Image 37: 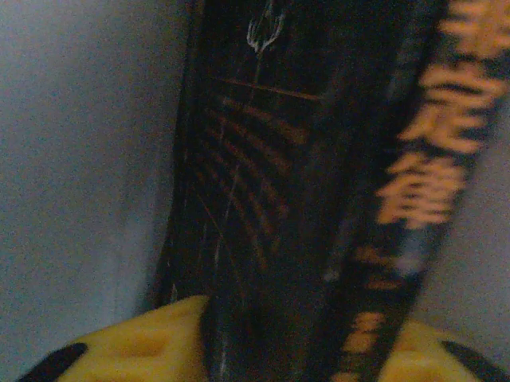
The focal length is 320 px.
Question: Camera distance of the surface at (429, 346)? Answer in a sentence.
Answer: The surface at (429, 346) lies at roughly 6.0 cm from the camera.

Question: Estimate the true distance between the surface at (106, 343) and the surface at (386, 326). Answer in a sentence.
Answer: The Euclidean distance from the surface at (106, 343) to the surface at (386, 326) measures 5.4 cm.

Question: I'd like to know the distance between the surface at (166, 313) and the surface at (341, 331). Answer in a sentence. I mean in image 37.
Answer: The real-world distance between the surface at (166, 313) and the surface at (341, 331) is approximately 4.3 cm.

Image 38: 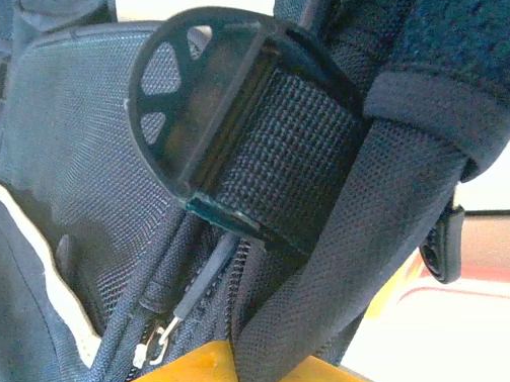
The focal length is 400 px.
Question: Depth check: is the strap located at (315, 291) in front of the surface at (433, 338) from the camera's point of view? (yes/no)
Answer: yes

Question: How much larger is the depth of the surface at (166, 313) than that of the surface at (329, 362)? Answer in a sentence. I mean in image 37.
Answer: Compared with the surface at (329, 362), the surface at (166, 313) is farther from the lens by 2.1 cm.

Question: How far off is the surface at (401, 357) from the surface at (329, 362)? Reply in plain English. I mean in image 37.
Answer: Straight-line distance, the surface at (329, 362) to the surface at (401, 357): 1.4 cm.

